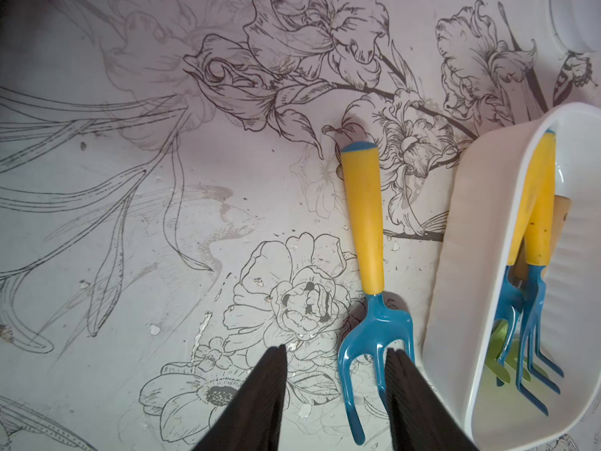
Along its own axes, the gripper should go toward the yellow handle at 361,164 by 0.015 metres to the right and 0.041 metres up.
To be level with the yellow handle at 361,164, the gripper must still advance 0.100 metres.
